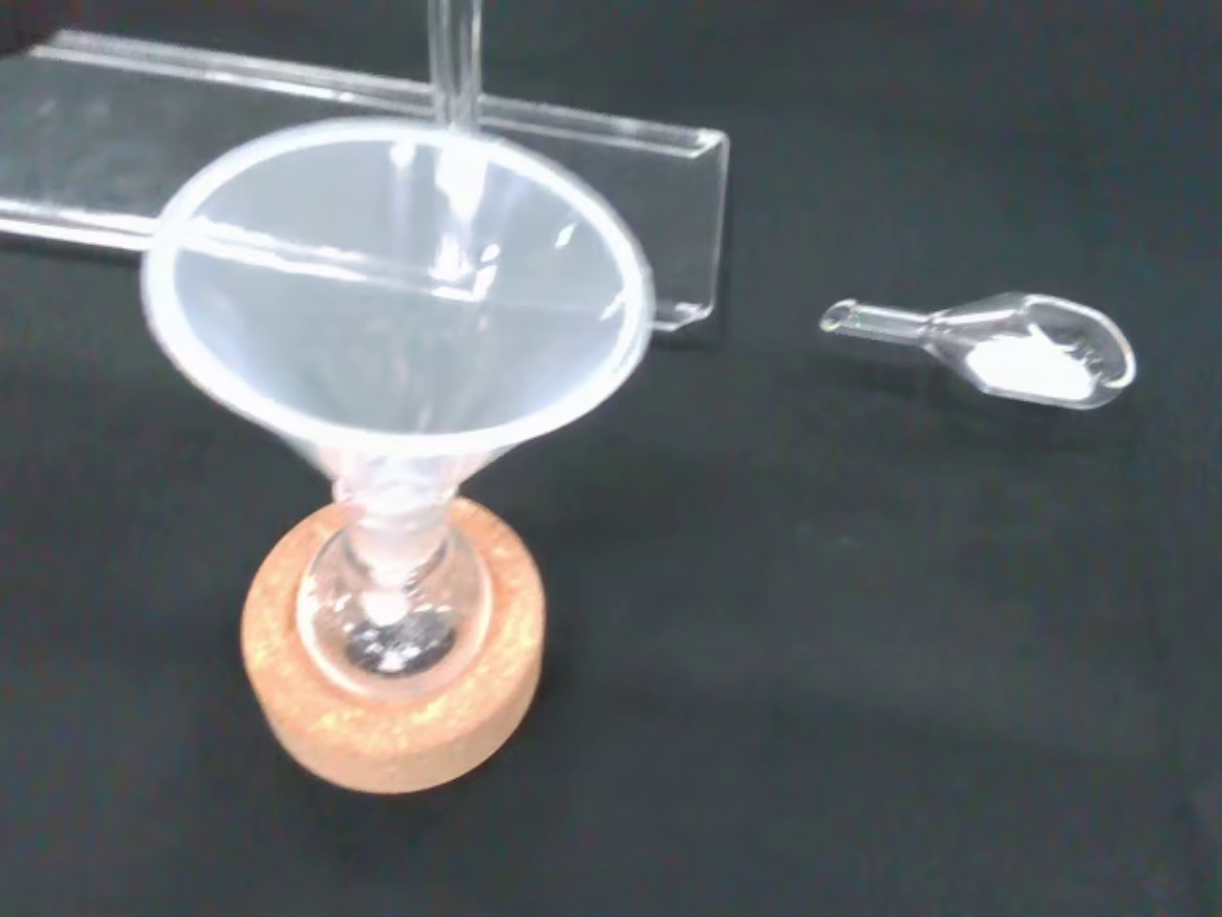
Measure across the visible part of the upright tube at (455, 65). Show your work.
Physical size ~ 1.6 cm
Edges: (430, 65), (480, 65)
Size in pixels = 480 - 430 = 50 px
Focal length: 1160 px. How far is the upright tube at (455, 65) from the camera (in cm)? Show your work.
Depth = focal length * physical size / size in pixels = 1160 * 1.6 / 50 = 37.1 cm
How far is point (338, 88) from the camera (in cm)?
47.3
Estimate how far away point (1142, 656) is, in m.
0.359
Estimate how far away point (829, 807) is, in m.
0.325
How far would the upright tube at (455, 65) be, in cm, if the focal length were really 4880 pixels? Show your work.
Depth = focal length * physical size / size in pixels = 4880 * 1.6 / 50 = 156.2 cm
